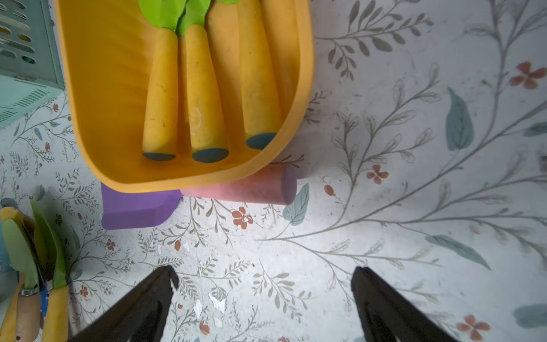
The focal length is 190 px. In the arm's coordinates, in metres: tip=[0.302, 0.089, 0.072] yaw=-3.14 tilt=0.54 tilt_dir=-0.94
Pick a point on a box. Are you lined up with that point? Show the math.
Box: pixel (97, 88)
Where the gripper would land: (292, 232)
Offset right in the image ≈ -0.138 m
Offset up in the image ≈ 0.103 m
Image right, in the arm's axes = (cos(yaw), sin(yaw)) = (cos(-3.14), sin(-3.14)) = (-1.000, -0.002)
Image up, in the arm's axes = (-sin(yaw), cos(yaw)) = (0.002, -1.000)
Move = offset right × image right + offset up × image up = -0.138 × (-1.000, -0.002) + 0.103 × (0.002, -1.000) = (0.138, -0.103) m
Goal = tip + move = (0.302, 0.089) + (0.138, -0.103) = (0.440, -0.014) m
Distance to move = √(0.138² + (-0.103)²) = 0.172 m
Lined up (within 0.02 m)? 0.172 ≥ 0.02, so no
